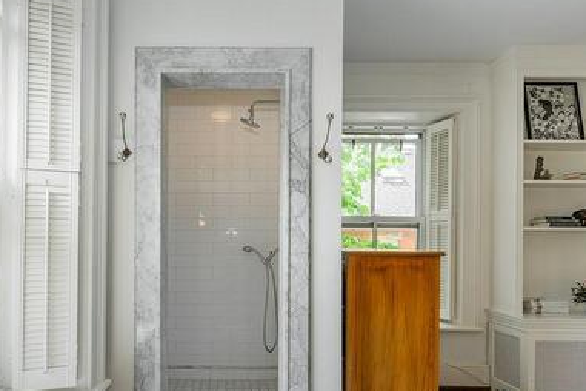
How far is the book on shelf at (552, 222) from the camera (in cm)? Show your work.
Endpoints: (529, 221), (580, 221)
Real size ≈ 39.2 cm
Size in the image = 580 − 529 = 51 px
Focal length ≈ 460 px
Distance = focal length × real size / size in the image = 460 × 39.2 / 51 = 353.6 cm
